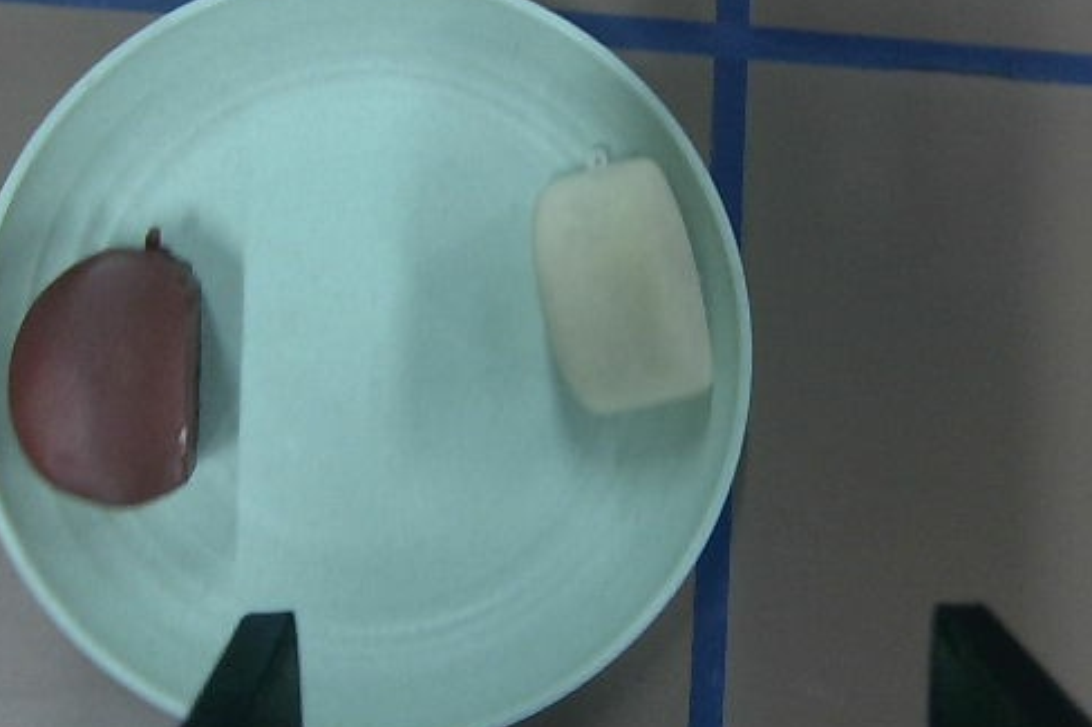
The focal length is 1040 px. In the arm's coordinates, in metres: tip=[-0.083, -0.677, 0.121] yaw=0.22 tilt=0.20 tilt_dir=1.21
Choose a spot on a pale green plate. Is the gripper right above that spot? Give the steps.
Pale green plate: pixel (339, 135)
Where the gripper would land: (527, 505)
Offset right in the image ≈ -0.050 m
Offset up in the image ≈ 0.097 m
Image right, in the arm's axes = (cos(yaw), sin(yaw)) = (cos(0.22), sin(0.22)) = (0.976, 0.218)
Image up, in the arm's axes = (-sin(yaw), cos(yaw)) = (-0.218, 0.976)
Move = offset right × image right + offset up × image up = -0.050 × (0.976, 0.218) + 0.097 × (-0.218, 0.976) = (-0.070, 0.084) m
Target = tip + move = (-0.083, -0.677) + (-0.070, 0.084) = (-0.153, -0.593) m
Length of the move = √((-0.070)² + 0.084²) = 0.109 m
Lined up (within 0.02 m)? 0.109 ≥ 0.02, so no
